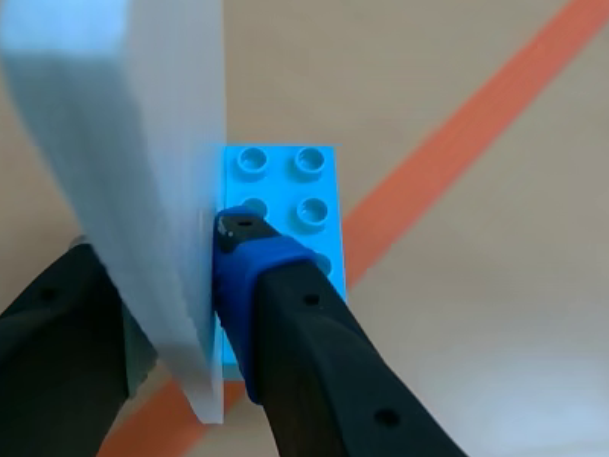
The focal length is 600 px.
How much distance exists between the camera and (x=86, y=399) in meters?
0.10

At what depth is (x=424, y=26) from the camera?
0.29m

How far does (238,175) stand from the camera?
0.524 ft

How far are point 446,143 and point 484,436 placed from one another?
0.12 meters

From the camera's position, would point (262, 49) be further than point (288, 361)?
Yes

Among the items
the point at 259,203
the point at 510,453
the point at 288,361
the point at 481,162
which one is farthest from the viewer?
the point at 481,162

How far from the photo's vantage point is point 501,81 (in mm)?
271

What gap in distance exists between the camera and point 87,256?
10.2 centimetres

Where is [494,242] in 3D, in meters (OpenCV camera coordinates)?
(0.070, 0.005, 0.229)

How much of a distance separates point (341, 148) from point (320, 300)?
16.0 centimetres

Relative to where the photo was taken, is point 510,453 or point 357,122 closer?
point 510,453

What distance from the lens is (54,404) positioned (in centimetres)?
8.4

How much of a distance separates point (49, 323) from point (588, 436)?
0.580 ft

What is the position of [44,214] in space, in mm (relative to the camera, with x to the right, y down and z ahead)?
(-100, -6, 221)

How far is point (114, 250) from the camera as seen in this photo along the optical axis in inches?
2.74

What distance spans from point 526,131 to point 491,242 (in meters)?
0.06

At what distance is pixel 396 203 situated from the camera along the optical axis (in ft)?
0.77

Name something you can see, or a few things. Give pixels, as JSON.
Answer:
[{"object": "blue brick", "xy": [283, 217]}]
